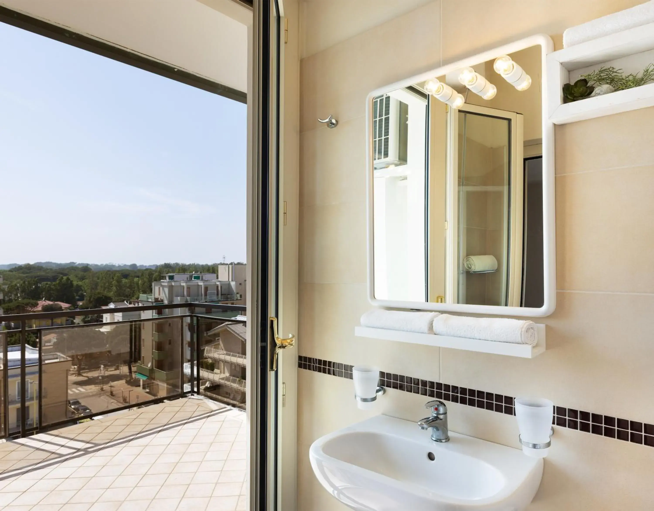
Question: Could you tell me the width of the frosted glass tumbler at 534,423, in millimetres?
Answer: 71

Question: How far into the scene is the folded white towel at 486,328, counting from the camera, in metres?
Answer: 1.119

